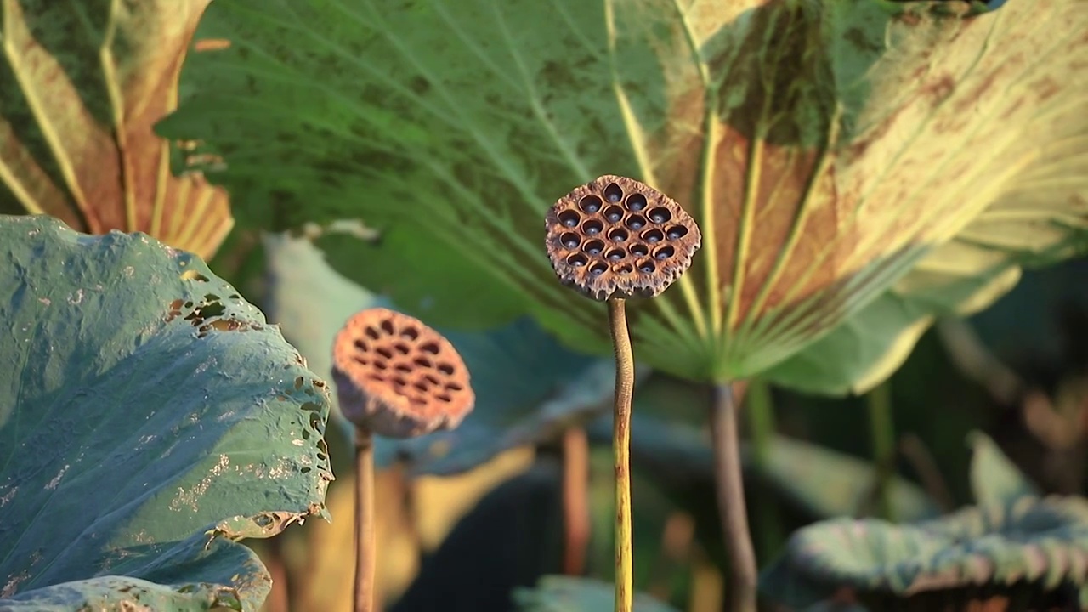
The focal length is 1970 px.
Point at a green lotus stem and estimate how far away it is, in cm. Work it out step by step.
Location: (882, 446)
Edges: (879, 384), (886, 519)
Size in the image = √((886 − 879)² + (519 − 384)²) = 135 px
Physical size ≈ 13.6 cm
Depth = focal length × physical size ÷ size in the image = 1970 × 13.6 ÷ 135 = 198.5 cm
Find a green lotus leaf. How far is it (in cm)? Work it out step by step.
Location: (578, 597)
Edges: (513, 592), (673, 609)
Size in the image = √((673 − 513)² + (609 − 592)²) = 161 px
Physical size ≈ 12.4 cm
Depth = focal length × physical size ÷ size in the image = 1970 × 12.4 ÷ 161 = 151.7 cm
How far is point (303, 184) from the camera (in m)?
1.472
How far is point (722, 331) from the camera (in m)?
1.404
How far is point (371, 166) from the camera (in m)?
1.420
